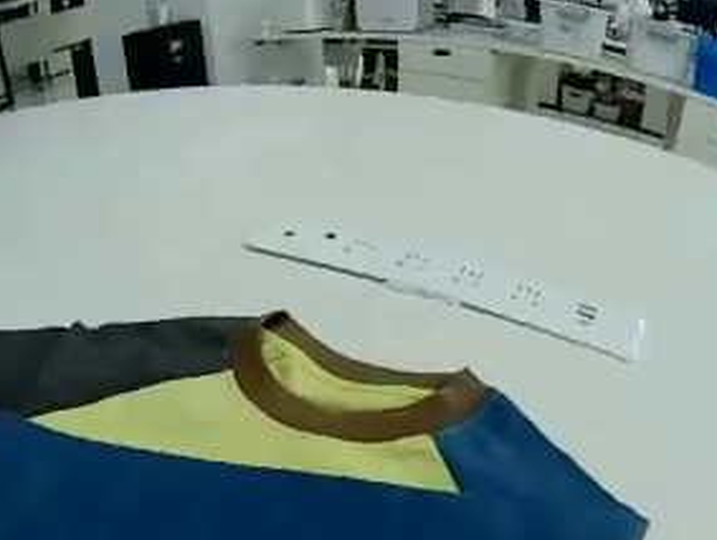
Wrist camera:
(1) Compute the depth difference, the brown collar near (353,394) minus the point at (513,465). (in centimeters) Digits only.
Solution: 4.0
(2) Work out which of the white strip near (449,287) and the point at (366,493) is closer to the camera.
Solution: point at (366,493)
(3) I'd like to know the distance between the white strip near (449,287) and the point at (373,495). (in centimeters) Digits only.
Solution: 18.0
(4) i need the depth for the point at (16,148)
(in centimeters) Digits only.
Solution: 90.6
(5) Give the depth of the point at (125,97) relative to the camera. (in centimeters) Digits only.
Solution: 118.5
